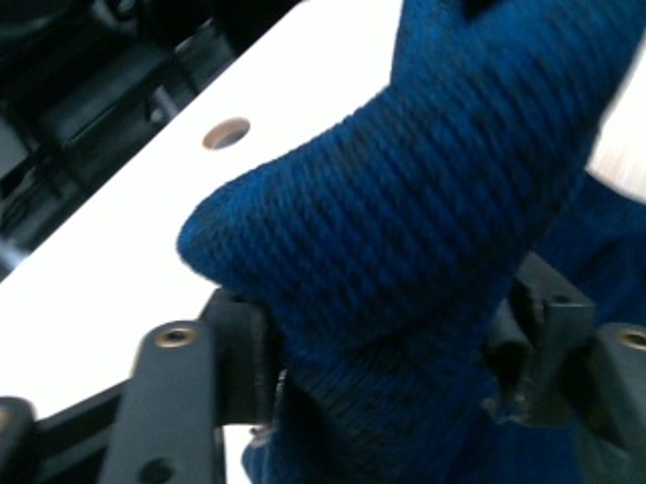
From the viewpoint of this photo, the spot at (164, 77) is 126.1 centimeters away.
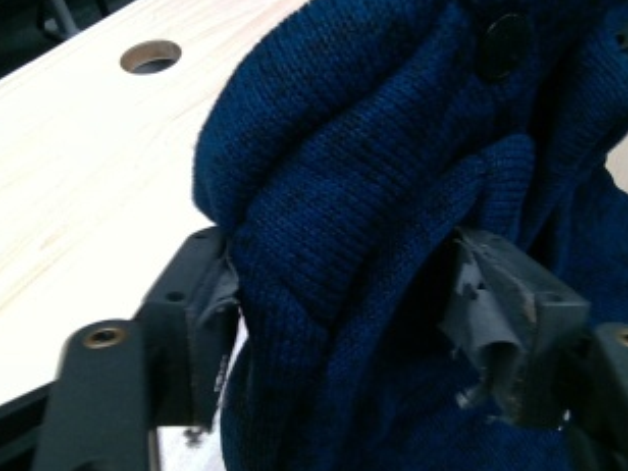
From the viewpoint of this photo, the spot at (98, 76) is 34.7 centimeters away.
